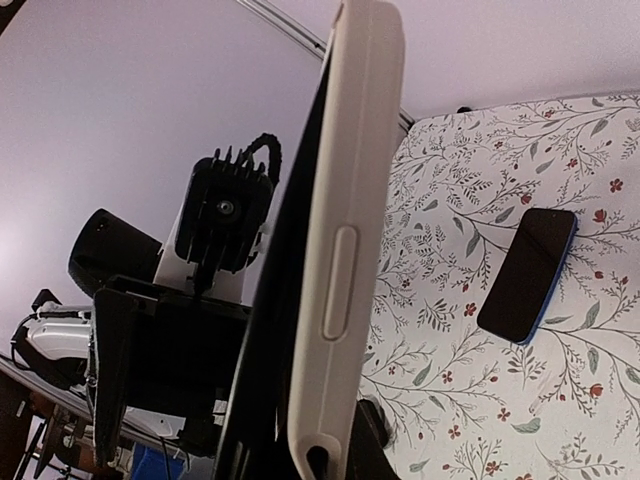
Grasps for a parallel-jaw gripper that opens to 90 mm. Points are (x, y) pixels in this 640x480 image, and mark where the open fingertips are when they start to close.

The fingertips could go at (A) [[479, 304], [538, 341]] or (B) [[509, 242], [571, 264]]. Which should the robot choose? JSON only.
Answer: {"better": "B", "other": "off_balance"}

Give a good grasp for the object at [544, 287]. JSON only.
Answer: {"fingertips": [[498, 265], [566, 282]]}

